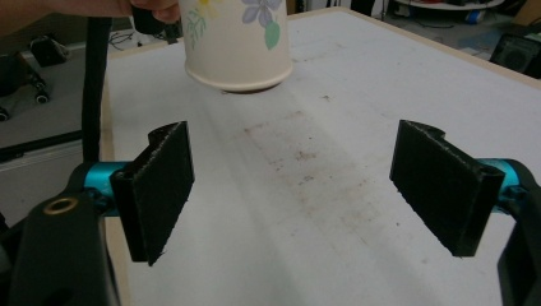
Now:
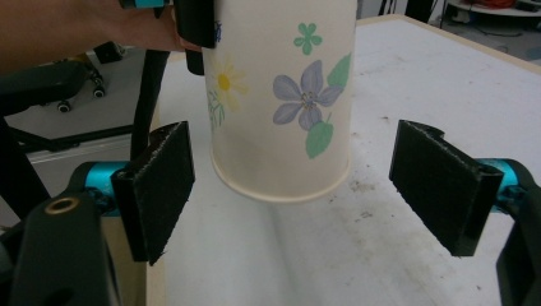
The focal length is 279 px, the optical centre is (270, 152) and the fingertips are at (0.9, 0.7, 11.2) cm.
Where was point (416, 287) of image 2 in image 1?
[349, 230]
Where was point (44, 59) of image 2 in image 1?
out of view
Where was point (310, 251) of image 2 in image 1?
[260, 212]
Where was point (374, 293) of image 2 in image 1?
[315, 239]
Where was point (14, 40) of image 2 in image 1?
out of view
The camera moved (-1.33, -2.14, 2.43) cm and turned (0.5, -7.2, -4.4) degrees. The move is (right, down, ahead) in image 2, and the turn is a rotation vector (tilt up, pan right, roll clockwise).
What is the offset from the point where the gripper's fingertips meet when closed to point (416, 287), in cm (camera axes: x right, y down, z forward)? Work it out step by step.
In image 1: (349, 230)
Lens distortion: small
With the camera's turn undone = (349, 230) rotated by (-0.5, 7.2, 4.4) degrees = (382, 244)
Shift in y = 244 - 287 = -43 px
Pixels from centre = 244 - 152 = 92 px
Depth = (focal length × move down - pixels from centre × move ahead) / shift = (279 × (-2.14) - 92 × 2.43) / (-43) = (-597.06 - 223.56) / (-43) = -820.62 / (-43) = 19.1 cm
Right of the camera ≈ 10.2 cm
Down from the camera ≈ 9.4 cm
From the fingertips = (right, down, depth) - fingertips = (10.2, 9.4, 19.1) - (0.9, 0.7, 11.2) = (9.3, 8.7, 7.9) cm
Between the fingers? no
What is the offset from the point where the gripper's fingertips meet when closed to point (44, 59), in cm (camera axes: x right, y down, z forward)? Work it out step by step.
In image 1: out of view, so can't triangulate
Depth ≈ 24.6 cm
Right of the camera ≈ -20.2 cm
Down from the camera ≈ -8.3 cm
From the fingertips = (right, down, depth) - fingertips = (-20.2, -8.3, 24.6) - (0.9, 0.7, 11.2) = (-21.1, -9.0, 13.4) cm
Between the fingers? no
